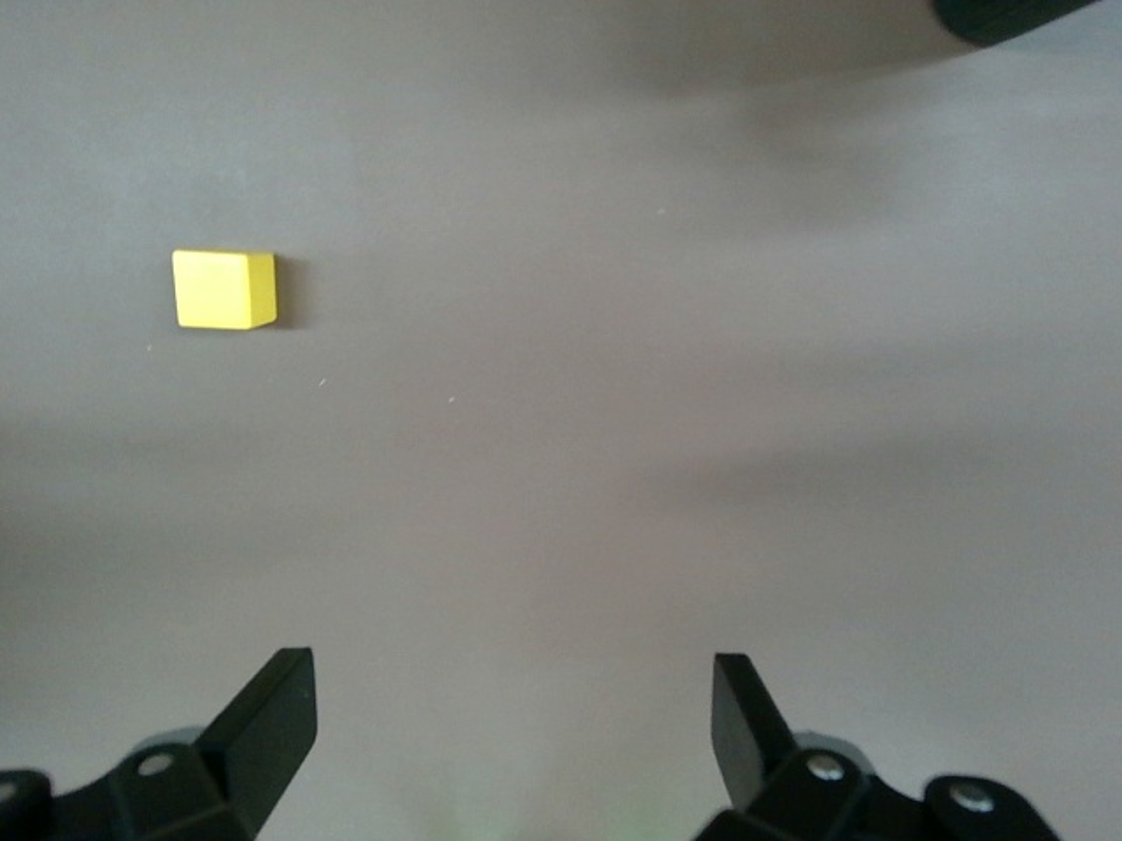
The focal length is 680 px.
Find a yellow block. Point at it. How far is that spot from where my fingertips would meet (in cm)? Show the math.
Where the fingertips would meet: at (520, 670), depth: about 16.4 cm
Yellow block: at (221, 289), depth: about 45.2 cm
Forward = object depth - fingertip depth = 45.2 - 16.4 = 28.8 cm
Right of the fingertips: about -21.9 cm
Down from the fingertips: about -14.9 cm
Straight-line distance = sqrt(forward^2 + right^2 + down^2) = sqrt(28.8^2 + (-21.9)^2 + (-14.9)^2) = 39.1 cm
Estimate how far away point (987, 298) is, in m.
0.515
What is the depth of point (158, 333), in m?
0.506
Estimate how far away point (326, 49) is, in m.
0.459
